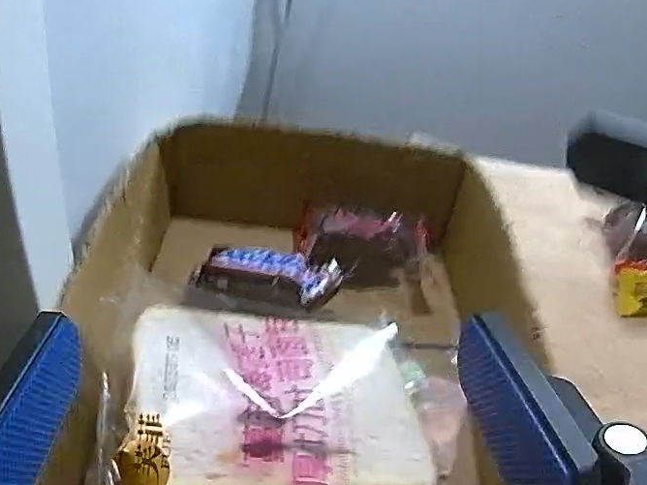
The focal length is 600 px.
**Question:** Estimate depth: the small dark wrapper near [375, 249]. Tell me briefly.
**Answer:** I'd estimate 281 mm.

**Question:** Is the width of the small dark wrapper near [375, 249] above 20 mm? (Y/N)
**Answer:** Y

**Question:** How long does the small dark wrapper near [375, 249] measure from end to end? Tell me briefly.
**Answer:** That's around 65 mm.

